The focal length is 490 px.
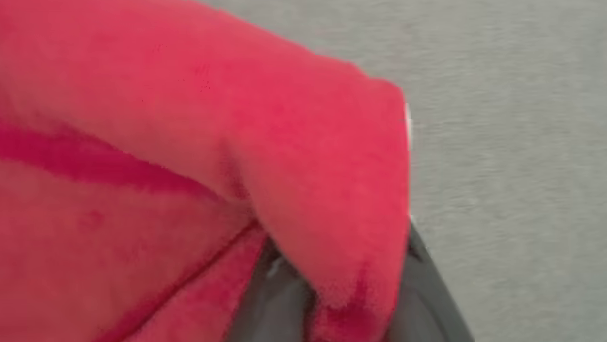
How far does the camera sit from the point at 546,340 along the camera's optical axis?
0.241 m

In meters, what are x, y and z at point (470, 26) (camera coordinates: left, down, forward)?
(-0.102, -0.089, 0.289)

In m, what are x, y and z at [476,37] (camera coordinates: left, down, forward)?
(-0.106, -0.081, 0.288)

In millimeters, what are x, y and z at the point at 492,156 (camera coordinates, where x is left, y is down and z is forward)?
(-103, -8, 262)

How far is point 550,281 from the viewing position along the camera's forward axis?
250 mm

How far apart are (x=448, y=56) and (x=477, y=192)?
81mm

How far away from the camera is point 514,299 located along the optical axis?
0.791 ft

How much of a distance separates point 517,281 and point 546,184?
0.060 m

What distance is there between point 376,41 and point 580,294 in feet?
0.564

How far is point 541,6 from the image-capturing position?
315 mm

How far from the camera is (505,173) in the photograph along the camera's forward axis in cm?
26.1

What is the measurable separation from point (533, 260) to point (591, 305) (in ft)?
0.136

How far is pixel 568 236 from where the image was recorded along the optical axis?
261mm

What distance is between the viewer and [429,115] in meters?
0.258

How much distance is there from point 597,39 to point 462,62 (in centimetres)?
12.5

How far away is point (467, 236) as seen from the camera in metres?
0.243

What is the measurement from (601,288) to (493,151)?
0.093 m

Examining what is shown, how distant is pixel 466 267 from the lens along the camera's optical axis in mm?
238
